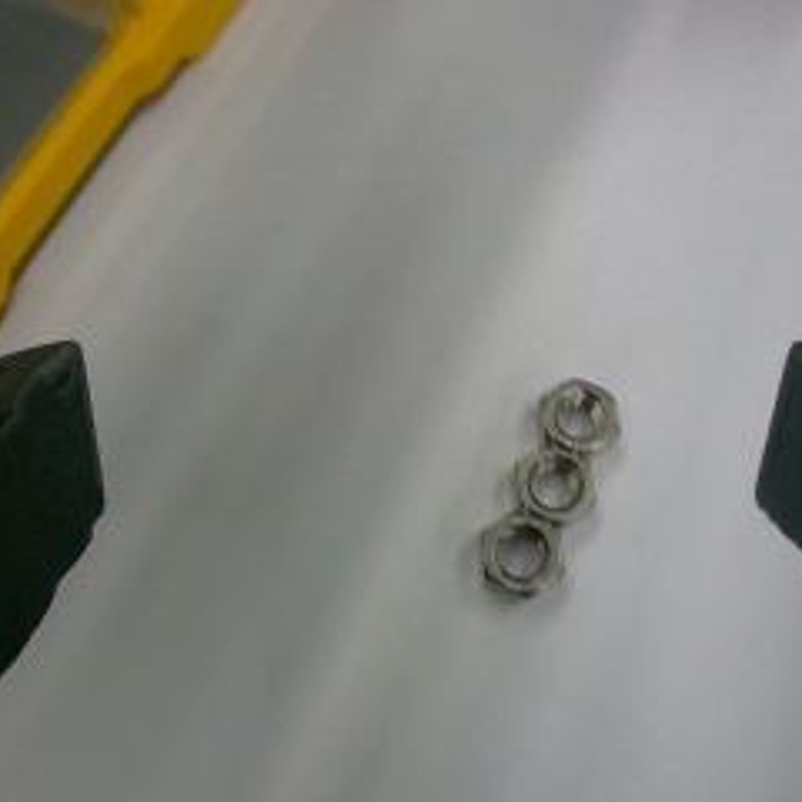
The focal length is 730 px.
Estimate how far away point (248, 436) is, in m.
0.22
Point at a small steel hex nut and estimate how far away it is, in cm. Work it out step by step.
Position in the image: (516, 526)
Edges: (508, 515), (535, 594)
Apparent size = sqrt((535 - 508)**2 + (594 - 515)**2) = 83 px
Actual size ~ 2.2 cm
Depth = focal length * actual size / apparent size = 730 * 2.2 / 83 = 19.3 cm
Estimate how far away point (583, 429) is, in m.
0.21
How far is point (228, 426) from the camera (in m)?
0.22
